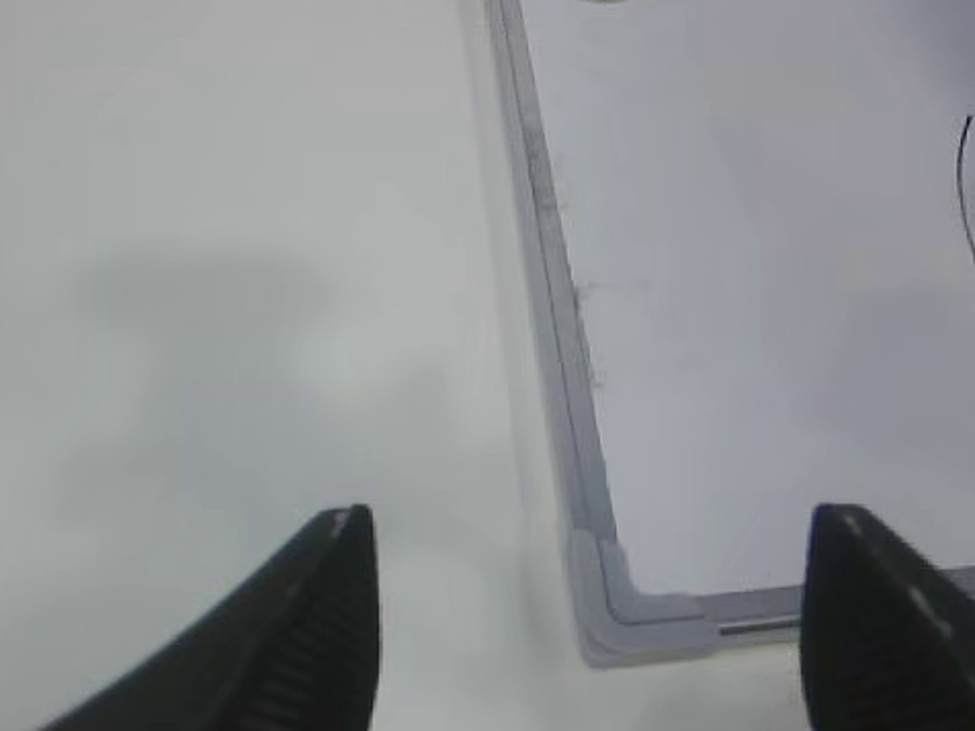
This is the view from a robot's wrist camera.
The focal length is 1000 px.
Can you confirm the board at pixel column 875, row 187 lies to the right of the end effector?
Yes
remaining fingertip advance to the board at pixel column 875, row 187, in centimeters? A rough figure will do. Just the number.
39
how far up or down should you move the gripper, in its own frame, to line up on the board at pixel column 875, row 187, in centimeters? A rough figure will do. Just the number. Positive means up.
-5
